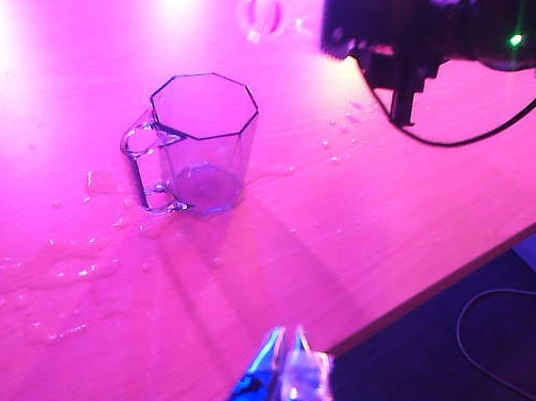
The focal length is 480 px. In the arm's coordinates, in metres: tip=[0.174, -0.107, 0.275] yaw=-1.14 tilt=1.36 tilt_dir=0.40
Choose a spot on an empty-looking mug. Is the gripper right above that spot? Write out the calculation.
Empty-looking mug: pixel (202, 144)
Spot straight below the gripper: below the image
Gap right in the image ≈ -0.073 m
Gap up in the image ≈ 0.226 m
Image right, in the arm's axes = (cos(yaw), sin(yaw)) = (cos(-1.14), sin(-1.14)) = (0.418, -0.909)
Image up, in the arm's axes = (-sin(yaw), cos(yaw)) = (0.909, 0.418)
Move = gap right * image right + gap up * image up = -0.073 * (0.418, -0.909) + 0.226 * (0.909, 0.418) = (0.175, 0.161) m
Target = tip + move = (0.174, -0.107) + (0.175, 0.161) = (0.349, 0.054) m
Length of the move = sqrt(0.175^2 + 0.161^2) = 0.238 m
Lined up (within 0.02 m)? 0.238 >= 0.02, so no
